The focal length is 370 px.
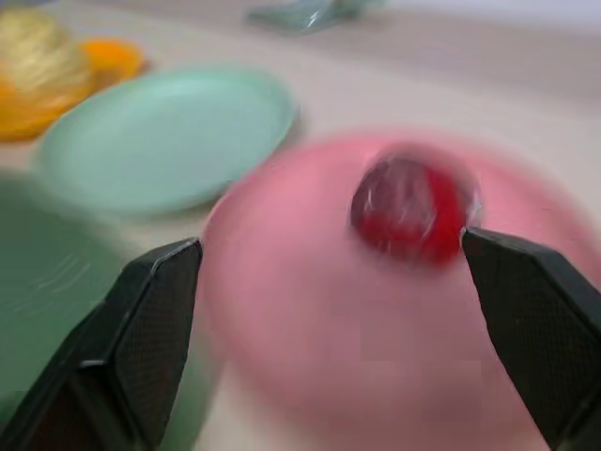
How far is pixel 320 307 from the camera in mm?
182

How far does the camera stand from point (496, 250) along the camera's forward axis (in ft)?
0.28

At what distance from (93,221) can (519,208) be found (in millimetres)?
253

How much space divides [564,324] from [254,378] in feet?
0.41

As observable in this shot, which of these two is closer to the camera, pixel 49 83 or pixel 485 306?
pixel 485 306

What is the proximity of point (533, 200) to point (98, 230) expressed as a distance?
0.26m

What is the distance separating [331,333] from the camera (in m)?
0.17

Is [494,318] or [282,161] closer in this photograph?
[494,318]

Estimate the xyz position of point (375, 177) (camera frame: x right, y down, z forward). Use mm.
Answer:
(45, -27, 209)

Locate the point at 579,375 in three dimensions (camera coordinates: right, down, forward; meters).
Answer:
(0.046, 0.025, 0.060)

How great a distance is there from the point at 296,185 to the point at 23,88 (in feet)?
0.87

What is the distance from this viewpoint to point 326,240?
8.30 inches

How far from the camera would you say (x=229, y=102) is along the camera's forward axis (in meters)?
0.32

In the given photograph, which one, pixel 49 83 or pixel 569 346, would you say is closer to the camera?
pixel 569 346

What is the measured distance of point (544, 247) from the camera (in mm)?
76

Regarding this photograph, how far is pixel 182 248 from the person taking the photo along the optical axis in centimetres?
8.8

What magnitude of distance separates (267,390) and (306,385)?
0.66 inches

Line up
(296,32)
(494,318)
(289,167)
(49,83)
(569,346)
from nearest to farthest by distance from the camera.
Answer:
(569,346) < (494,318) < (289,167) < (49,83) < (296,32)

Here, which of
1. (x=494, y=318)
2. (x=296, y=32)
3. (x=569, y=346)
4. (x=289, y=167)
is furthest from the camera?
(x=296, y=32)

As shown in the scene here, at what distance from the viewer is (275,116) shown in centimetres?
29.2

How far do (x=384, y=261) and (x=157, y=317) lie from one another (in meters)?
0.15

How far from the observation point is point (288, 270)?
0.20m

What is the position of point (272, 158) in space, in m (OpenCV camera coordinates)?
(-0.015, -0.045, 0.251)
